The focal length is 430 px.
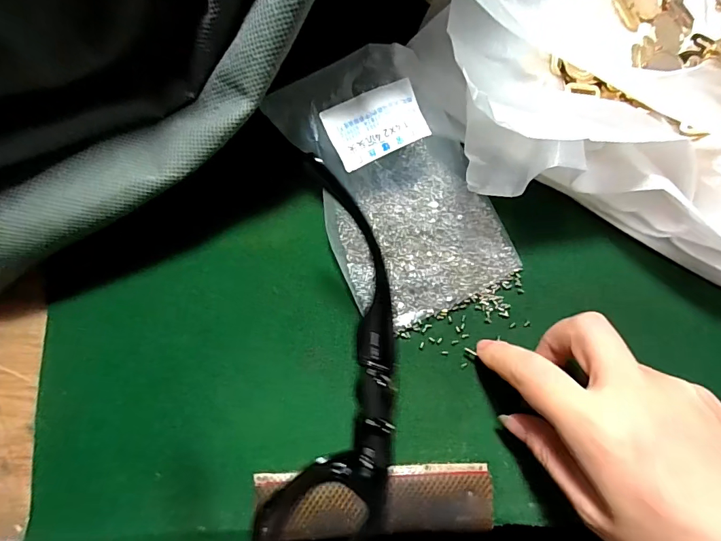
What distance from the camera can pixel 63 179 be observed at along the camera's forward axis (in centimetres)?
19.8

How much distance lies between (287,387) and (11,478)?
0.137m

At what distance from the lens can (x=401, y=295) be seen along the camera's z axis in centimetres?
22.7

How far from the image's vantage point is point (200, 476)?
0.727 ft

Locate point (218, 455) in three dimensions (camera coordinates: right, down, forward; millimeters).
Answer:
(-71, 93, 223)

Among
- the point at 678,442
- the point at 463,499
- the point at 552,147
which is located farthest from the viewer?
the point at 463,499

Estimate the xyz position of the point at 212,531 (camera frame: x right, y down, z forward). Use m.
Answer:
(-0.072, 0.129, 0.219)

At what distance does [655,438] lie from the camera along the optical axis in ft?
0.498

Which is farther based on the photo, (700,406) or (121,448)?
(121,448)

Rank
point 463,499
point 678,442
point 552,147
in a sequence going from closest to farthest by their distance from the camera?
point 678,442
point 552,147
point 463,499

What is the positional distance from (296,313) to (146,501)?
4.54 inches

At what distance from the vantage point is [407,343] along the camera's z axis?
228 millimetres

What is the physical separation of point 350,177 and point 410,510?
169 mm

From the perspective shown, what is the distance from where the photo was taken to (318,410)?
22.6cm

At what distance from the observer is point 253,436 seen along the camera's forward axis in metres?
0.225

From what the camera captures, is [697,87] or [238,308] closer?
[697,87]

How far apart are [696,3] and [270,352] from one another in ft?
0.969

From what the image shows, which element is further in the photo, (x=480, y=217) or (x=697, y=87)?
(x=480, y=217)

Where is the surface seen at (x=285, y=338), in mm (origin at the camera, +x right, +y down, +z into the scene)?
(-39, 36, 232)

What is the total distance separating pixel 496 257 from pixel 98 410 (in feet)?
0.717

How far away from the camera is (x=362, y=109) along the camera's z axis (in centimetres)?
20.9

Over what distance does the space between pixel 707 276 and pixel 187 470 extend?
295mm

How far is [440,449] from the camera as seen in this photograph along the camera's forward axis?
0.731 feet
